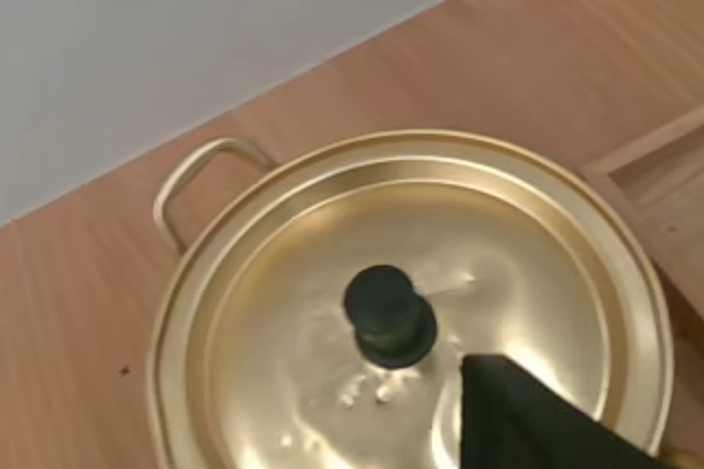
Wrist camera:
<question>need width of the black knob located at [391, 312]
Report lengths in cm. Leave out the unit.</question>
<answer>2.5</answer>
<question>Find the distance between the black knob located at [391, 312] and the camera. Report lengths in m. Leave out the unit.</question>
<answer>0.255</answer>
